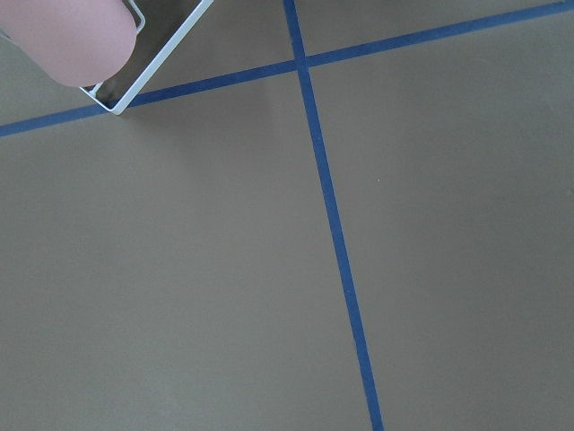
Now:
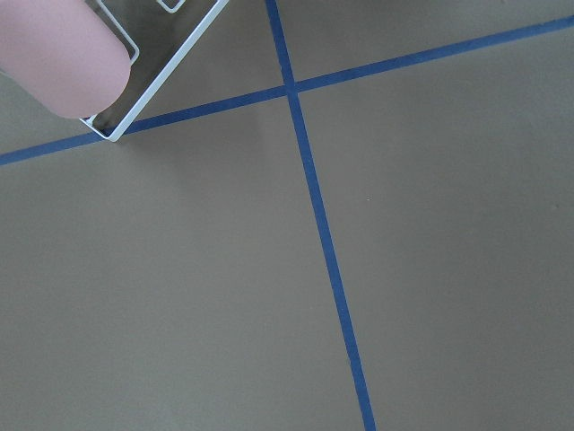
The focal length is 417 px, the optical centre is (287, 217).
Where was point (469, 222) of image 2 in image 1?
[481, 205]
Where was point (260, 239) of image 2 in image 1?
[267, 218]
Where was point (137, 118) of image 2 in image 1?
[142, 91]
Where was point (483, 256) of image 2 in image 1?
[495, 240]
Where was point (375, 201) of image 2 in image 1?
[385, 182]
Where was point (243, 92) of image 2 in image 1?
[252, 66]
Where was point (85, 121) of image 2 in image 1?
[88, 92]
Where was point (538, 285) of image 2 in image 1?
[549, 270]
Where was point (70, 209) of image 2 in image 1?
[72, 183]
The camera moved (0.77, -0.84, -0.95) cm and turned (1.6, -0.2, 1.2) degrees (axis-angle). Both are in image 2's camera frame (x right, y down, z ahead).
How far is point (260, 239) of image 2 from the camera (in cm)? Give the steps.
Match in image 1: (267, 218)
Lens distortion: small
Corrected for the turn = (267, 218) rotated by (-1.6, 0.2, -1.2) degrees = (269, 230)
Disparity in x = 269 − 260 = 9 px, too small to triangulate
Depth ≈ 38.0 cm
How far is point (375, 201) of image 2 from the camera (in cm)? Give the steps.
Match in image 1: (385, 182)
Lens distortion: small
Corrected for the turn = (385, 182) rotated by (-1.6, 0.2, -1.2) degrees = (386, 192)
Disparity in x = 386 − 375 = 11 px
Pixels from centre = 386 − 287 = 99 px
Depth = (focal length × move right − pixels from centre × move ahead) ÷ disparity = (417 × 0.77 − 99 × (-0.95)) ÷ 11 = (321.09 − (-94.05)) ÷ 11 = 415.14 ÷ 11 = 37.7 cm
